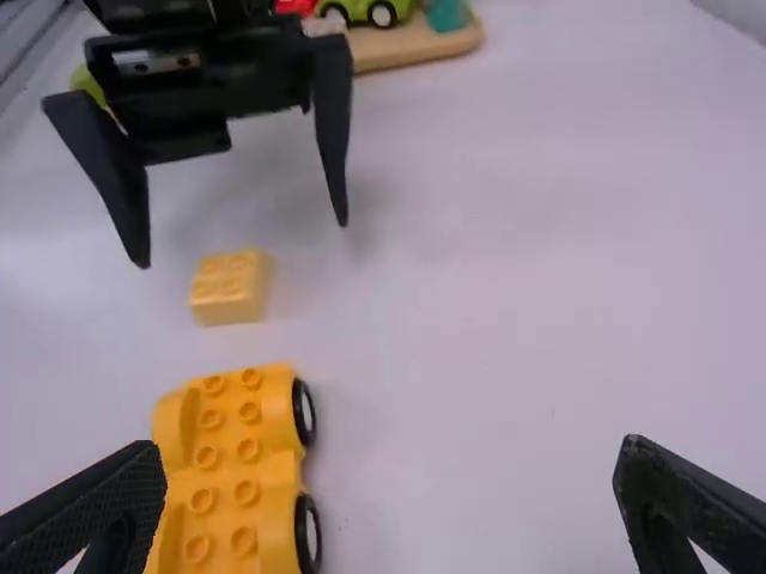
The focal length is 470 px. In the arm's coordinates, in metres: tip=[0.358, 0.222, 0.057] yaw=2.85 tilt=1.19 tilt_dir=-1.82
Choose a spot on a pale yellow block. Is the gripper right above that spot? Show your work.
Pale yellow block: pixel (230, 284)
Where the gripper would land: (418, 569)
Offset right in the picture ≈ -0.089 m
Offset up in the picture ≈ 0.127 m
Picture right, in the arm's axes = (cos(yaw), sin(yaw)) = (cos(2.85), sin(2.85)) = (-0.958, 0.287)
Picture up, in the arm's axes = (-sin(yaw), cos(yaw)) = (-0.287, -0.958)
Move = offset right * picture right + offset up * picture up = -0.089 * (-0.958, 0.287) + 0.127 * (-0.287, -0.958) = (0.049, -0.147) m
Target = tip + move = (0.358, 0.222) + (0.049, -0.147) = (0.407, 0.075) m
Length of the move = sqrt(0.049^2 + (-0.147)^2) = 0.155 m
Lined up (within 0.02 m)? 0.155 >= 0.02, so no
